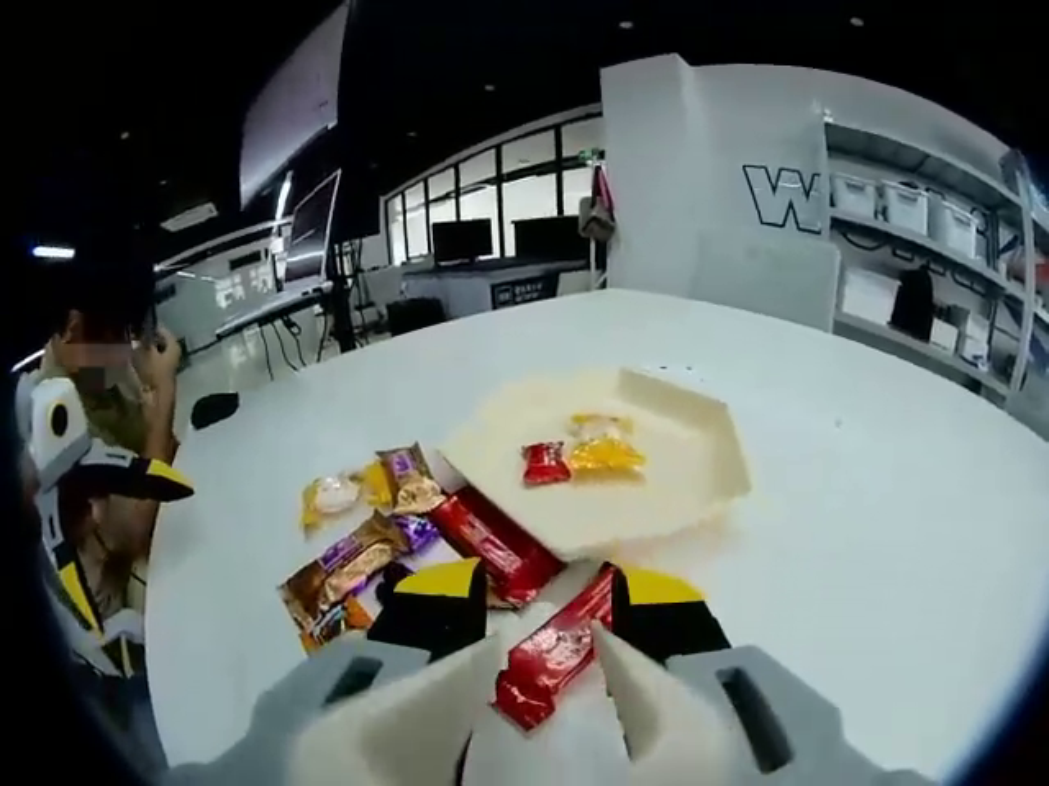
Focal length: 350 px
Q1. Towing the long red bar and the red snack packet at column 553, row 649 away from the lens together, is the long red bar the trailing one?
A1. no

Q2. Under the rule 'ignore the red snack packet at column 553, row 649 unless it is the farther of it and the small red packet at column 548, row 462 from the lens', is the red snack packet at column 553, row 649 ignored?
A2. yes

